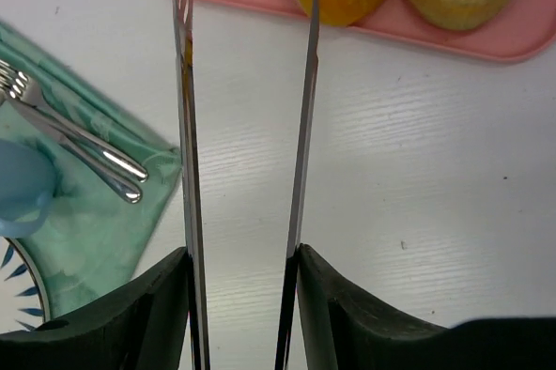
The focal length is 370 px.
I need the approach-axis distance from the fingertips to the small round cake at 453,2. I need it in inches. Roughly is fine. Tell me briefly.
6 inches from the fingertips.
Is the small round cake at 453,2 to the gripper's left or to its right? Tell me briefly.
Right.
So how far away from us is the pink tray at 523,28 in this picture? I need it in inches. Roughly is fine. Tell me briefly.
It's about 10 inches away.
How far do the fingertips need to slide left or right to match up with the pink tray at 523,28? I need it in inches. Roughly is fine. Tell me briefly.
Close to 7 inches right.
